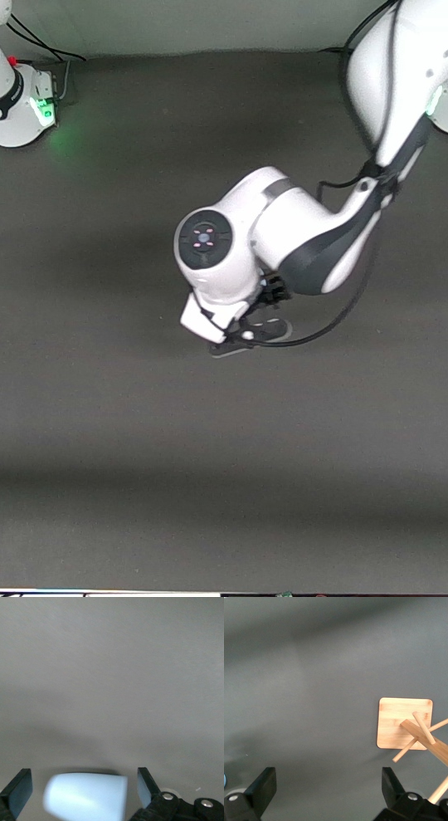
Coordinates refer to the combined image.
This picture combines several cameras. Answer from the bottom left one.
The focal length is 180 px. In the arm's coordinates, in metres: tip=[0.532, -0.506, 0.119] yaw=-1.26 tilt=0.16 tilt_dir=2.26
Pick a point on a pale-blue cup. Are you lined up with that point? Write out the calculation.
Pale-blue cup: at (86, 796)
Going straight down, the gripper lands at: (101, 738)
Offset right in the picture ~ -0.014 m
Offset up in the picture ~ -0.059 m
Picture right, in the arm's axes = (cos(yaw), sin(yaw)) = (cos(-1.26), sin(-1.26)) = (0.306, -0.952)
Picture up, in the arm's axes = (-sin(yaw), cos(yaw)) = (0.952, 0.306)
Move = offset right * picture right + offset up * picture up = -0.014 * (0.306, -0.952) + (-0.059) * (0.952, 0.306) = (-0.060, -0.005) m
Goal = tip + move = (0.532, -0.506) + (-0.060, -0.005) = (0.472, -0.511) m
Distance to move = sqrt((-0.060)**2 + (-0.005)**2) = 0.060 m
Lined up (within 0.02 m)? 0.060 >= 0.02, so no
